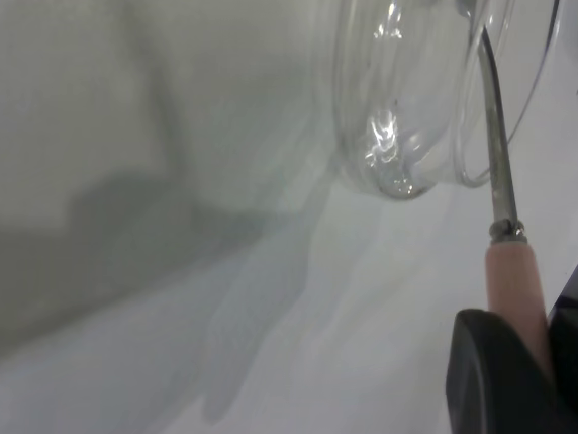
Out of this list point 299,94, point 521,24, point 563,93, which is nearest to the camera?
point 299,94

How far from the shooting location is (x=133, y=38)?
0.107 m

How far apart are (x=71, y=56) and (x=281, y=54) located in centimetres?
5.5

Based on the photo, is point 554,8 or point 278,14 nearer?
point 278,14

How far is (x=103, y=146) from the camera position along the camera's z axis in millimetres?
108

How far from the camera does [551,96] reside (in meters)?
0.349

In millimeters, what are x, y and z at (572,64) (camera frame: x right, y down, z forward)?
(165, -89, 365)

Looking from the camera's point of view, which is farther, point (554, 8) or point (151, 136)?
point (554, 8)

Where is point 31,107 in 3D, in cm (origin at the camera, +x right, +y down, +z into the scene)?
(-3.9, -1.7, 9.5)

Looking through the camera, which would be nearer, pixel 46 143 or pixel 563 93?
pixel 46 143

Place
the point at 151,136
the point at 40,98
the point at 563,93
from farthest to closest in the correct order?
the point at 563,93 → the point at 151,136 → the point at 40,98

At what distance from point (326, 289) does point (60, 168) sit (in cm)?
11.0

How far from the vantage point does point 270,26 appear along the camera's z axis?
135mm

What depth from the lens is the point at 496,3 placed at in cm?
23.6

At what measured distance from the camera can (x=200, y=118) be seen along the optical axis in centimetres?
12.6

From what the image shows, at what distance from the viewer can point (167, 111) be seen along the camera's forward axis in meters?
0.118

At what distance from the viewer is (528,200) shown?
381 mm

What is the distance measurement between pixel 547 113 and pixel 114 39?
305 millimetres

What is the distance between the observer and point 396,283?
0.242 m

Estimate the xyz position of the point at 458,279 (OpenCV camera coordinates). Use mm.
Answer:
(83, 31, 304)

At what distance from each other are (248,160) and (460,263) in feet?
0.607

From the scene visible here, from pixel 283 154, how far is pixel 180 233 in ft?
0.119
